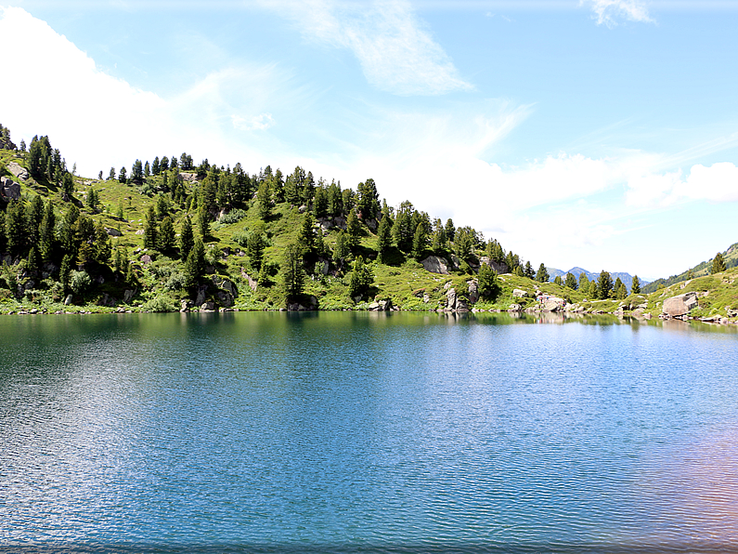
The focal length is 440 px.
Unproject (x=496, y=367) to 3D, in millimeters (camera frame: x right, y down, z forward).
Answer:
(18468, 13200, 64168)

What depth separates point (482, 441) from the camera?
34.0 metres

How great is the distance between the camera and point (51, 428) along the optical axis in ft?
118

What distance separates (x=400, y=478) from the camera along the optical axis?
27.9 m

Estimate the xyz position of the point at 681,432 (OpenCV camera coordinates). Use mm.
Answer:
(25815, 12863, 36557)

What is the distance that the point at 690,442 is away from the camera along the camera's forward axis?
112 feet

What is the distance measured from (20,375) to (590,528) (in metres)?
61.7

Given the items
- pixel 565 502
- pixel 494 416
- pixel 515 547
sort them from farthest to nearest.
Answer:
pixel 494 416
pixel 565 502
pixel 515 547

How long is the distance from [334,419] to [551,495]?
19.2 m

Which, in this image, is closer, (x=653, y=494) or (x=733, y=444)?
(x=653, y=494)

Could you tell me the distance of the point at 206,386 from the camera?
50.6 metres

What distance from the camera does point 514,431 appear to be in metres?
36.2

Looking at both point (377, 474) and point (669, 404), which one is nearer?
point (377, 474)

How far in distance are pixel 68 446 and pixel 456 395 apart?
35.3m

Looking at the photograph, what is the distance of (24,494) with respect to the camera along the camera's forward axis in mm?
25489

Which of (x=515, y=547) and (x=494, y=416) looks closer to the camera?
(x=515, y=547)

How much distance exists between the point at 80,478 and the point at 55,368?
38245mm

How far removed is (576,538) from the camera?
2146cm

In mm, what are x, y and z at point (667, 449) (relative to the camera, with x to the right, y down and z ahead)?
(22083, 12751, 32721)

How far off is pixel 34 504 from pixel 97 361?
4440cm

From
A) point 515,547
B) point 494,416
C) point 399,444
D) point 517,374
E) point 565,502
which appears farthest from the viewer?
point 517,374

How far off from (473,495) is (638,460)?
13468mm

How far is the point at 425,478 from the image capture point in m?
27.9
